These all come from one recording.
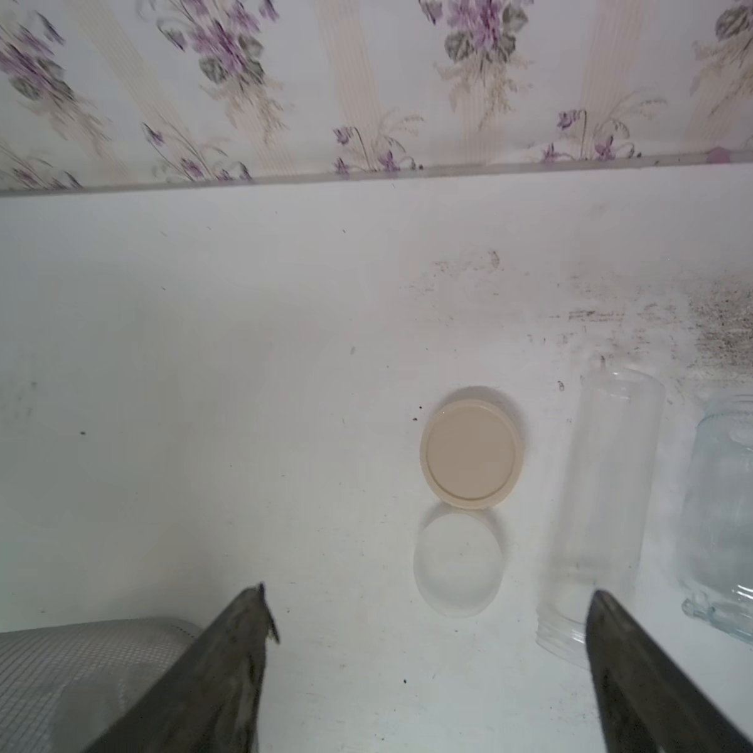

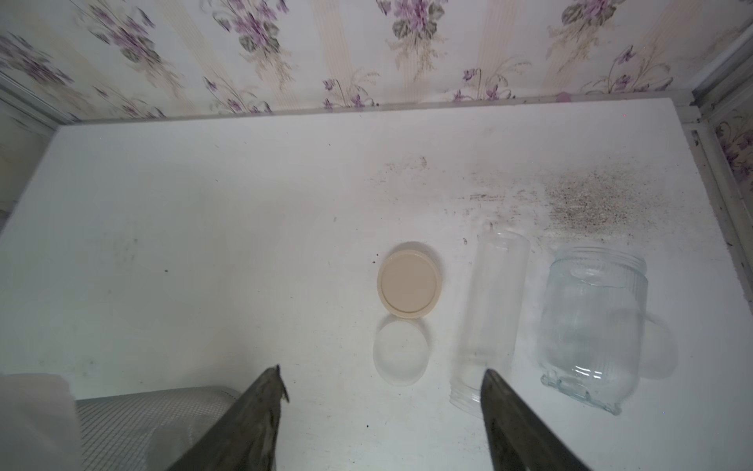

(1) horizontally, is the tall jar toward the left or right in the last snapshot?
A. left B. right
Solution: B
